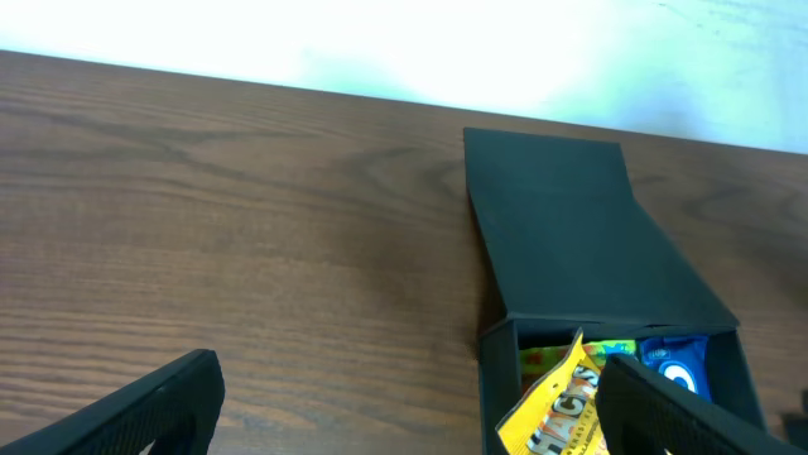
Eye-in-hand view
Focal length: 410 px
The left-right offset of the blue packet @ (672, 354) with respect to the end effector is 9.0 inches right.
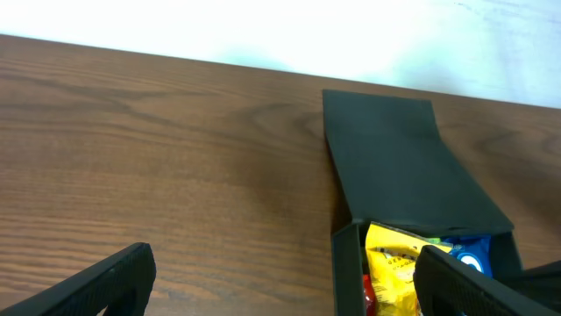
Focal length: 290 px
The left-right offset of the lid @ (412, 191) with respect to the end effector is 6.5 inches right.
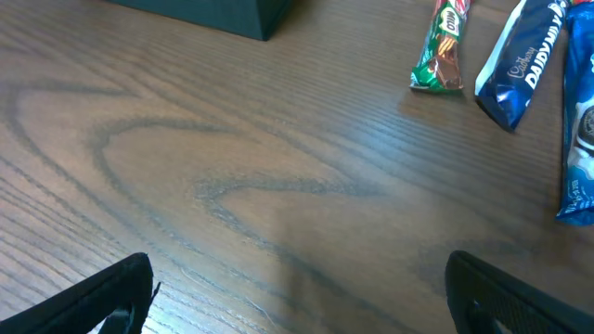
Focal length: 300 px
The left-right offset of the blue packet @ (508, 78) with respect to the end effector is 5.3 inches right.
